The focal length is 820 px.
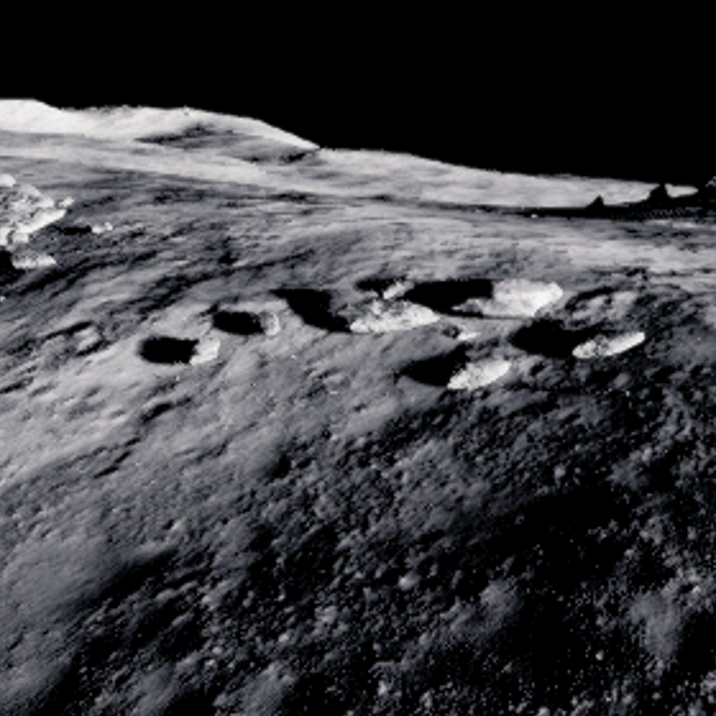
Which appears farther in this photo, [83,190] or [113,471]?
[83,190]

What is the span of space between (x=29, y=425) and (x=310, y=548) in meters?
4.88

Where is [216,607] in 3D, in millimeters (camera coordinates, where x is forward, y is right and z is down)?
(7723, -1388, 2392)

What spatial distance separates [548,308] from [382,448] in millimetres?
5254

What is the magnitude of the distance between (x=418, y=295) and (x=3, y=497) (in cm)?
765

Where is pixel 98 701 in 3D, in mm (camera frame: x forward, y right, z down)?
(6714, -2220, 2923)

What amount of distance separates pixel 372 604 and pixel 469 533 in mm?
1428

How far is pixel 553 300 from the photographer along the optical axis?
556 inches

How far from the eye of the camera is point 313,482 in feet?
31.5

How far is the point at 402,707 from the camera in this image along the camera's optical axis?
6540 millimetres

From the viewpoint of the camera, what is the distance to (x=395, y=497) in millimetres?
9238

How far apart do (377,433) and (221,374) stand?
9.45ft

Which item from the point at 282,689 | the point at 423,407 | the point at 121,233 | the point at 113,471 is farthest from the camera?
the point at 121,233

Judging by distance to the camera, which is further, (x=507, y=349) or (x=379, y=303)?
(x=379, y=303)

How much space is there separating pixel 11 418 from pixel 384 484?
18.0 ft

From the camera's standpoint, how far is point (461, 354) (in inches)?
487

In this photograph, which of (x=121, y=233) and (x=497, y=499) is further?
(x=121, y=233)

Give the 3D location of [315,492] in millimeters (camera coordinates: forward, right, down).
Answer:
(9411, -529, 1545)

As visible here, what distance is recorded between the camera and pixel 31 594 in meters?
7.99

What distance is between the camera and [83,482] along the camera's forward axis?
9886 mm

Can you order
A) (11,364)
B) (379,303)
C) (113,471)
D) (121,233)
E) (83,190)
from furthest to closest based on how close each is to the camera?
1. (83,190)
2. (121,233)
3. (379,303)
4. (11,364)
5. (113,471)

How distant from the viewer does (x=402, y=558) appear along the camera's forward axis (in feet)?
27.0

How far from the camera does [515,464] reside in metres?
9.69
